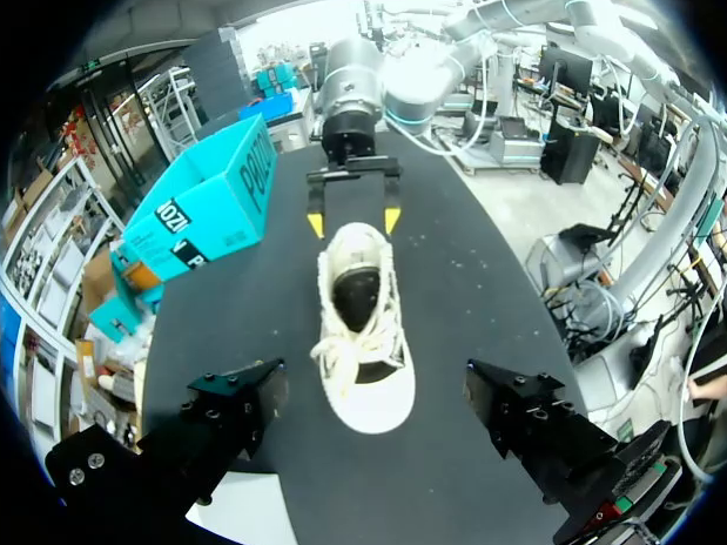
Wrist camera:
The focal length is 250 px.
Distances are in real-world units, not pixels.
The straight-line distance between the point at <486, 226> and the point at <368, 372> is 12.5 in.
From the viewpoint of this photo, the point at <217, 216> is 14.4 in away.
Looking at the point at <486, 226> and the point at <463, 170>, the one further back is the point at <463, 170>.
